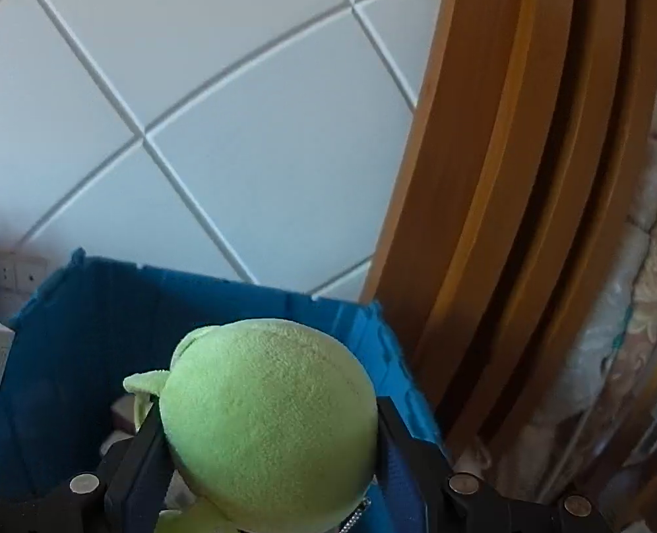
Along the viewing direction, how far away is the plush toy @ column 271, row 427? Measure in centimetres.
Approximately 9 centimetres
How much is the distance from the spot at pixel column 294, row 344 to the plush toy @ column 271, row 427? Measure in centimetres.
Approximately 2 centimetres
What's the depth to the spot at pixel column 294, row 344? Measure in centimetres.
Approximately 10 centimetres
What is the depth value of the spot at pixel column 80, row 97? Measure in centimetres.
Approximately 51 centimetres
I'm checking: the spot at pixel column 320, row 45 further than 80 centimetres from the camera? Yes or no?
No
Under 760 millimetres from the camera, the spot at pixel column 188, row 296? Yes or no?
Yes
